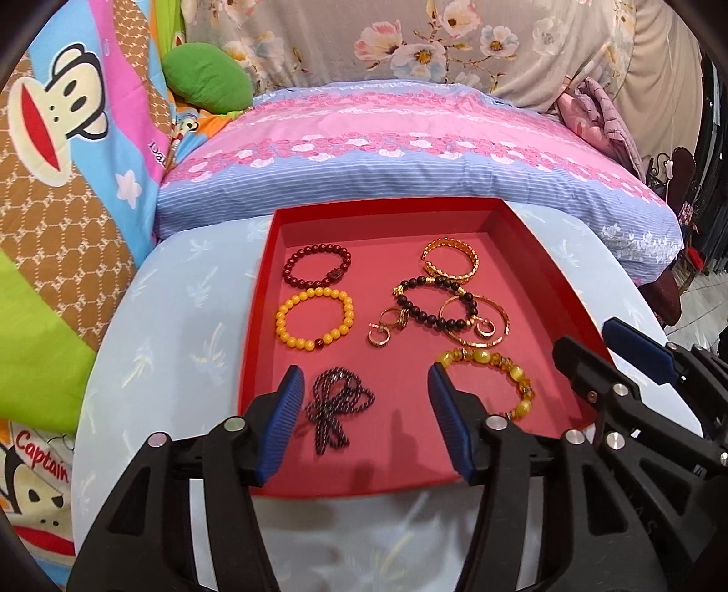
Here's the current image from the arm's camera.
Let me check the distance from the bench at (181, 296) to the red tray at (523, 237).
roughly 34.8cm

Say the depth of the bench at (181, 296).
roughly 24.8cm

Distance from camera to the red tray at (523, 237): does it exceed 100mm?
yes

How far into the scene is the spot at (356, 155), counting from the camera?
roughly 37.1cm

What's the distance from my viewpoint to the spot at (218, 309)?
roughly 23.6cm

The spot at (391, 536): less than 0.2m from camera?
yes

